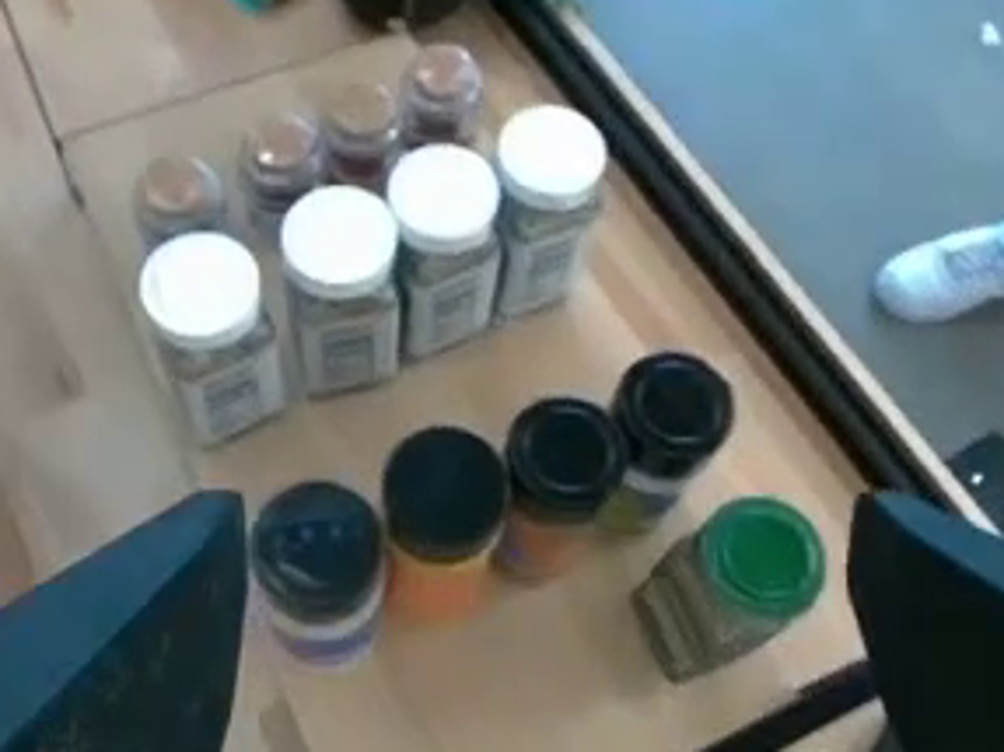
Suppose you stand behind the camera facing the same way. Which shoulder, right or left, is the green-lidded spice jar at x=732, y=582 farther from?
Left.
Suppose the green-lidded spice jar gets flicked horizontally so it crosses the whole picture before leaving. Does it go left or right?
Left.
